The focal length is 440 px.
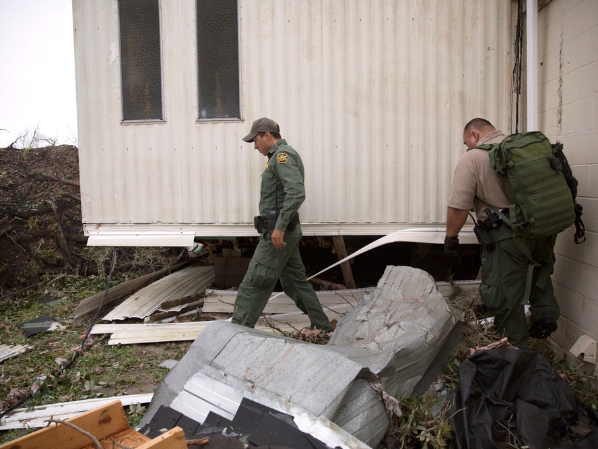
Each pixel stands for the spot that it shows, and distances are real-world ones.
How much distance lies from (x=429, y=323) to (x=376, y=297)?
2.00 feet

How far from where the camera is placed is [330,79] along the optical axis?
13.2ft

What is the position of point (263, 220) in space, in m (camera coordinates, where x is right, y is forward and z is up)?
(-0.30, 3.76, 0.04)

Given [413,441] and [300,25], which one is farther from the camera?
[300,25]

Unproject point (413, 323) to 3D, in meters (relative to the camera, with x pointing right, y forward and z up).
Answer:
(0.69, 2.64, -0.59)

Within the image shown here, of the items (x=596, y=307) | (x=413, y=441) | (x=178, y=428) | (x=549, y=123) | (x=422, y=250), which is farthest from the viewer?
(x=422, y=250)

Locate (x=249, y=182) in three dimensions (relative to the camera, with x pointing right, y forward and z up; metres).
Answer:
(-0.46, 4.17, 0.39)

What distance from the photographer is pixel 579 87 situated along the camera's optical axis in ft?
10.3

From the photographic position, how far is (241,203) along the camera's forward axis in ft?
13.8

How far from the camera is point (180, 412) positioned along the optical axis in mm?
2126

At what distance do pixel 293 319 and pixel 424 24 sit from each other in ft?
9.95

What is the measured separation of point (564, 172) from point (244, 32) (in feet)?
9.48

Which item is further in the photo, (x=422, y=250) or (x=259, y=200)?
(x=422, y=250)

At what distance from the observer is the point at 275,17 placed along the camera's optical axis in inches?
157

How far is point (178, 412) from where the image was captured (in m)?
2.13

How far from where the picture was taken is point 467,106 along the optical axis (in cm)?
397

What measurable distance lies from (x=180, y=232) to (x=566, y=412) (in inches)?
131

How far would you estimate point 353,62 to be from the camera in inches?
157

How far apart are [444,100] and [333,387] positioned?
3.00 m

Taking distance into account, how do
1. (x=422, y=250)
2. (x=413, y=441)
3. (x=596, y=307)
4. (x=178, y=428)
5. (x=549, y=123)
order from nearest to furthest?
(x=178, y=428) → (x=413, y=441) → (x=596, y=307) → (x=549, y=123) → (x=422, y=250)

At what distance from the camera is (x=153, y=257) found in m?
6.51

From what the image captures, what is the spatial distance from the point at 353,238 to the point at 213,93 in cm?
237

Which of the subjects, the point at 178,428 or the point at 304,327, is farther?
the point at 304,327
